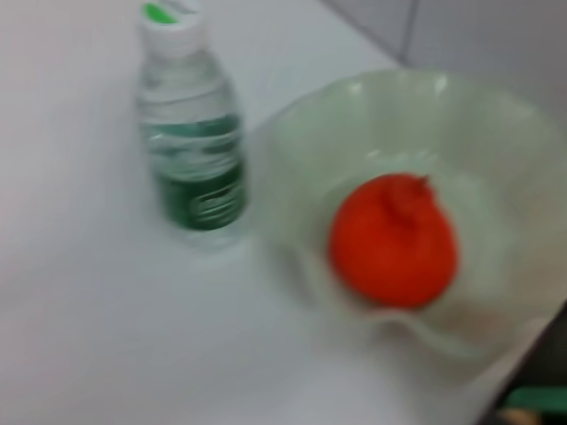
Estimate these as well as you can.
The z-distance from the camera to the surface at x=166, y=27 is 290 mm.
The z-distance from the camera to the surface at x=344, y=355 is 387 mm.
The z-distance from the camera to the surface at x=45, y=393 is 373 mm.
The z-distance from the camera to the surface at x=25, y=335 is 393 mm.
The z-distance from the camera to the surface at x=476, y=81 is 444 mm.
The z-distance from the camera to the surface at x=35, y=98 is 507 mm.
